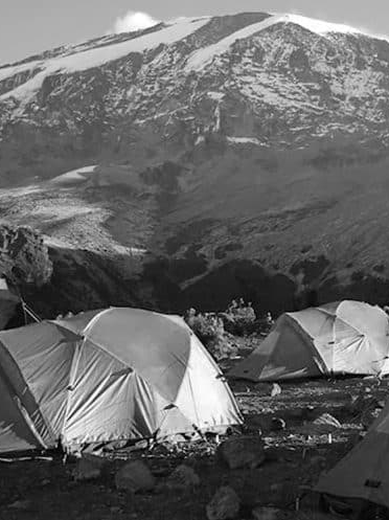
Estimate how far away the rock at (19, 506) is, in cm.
749.2
